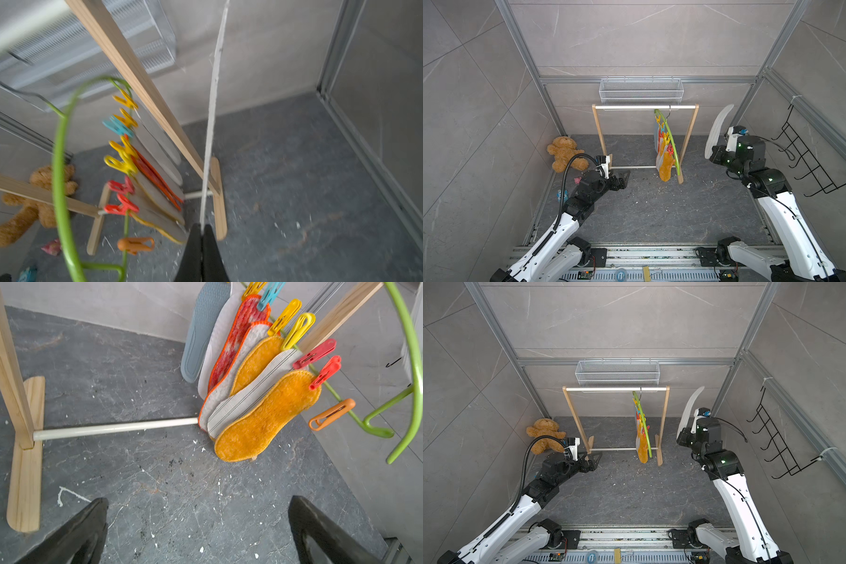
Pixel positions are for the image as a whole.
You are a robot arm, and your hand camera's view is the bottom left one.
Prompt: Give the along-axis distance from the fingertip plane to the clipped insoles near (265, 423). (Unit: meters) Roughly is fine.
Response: Something like 0.21 m.

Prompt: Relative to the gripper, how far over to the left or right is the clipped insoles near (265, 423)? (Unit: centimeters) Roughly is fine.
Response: Should be 11 cm right.

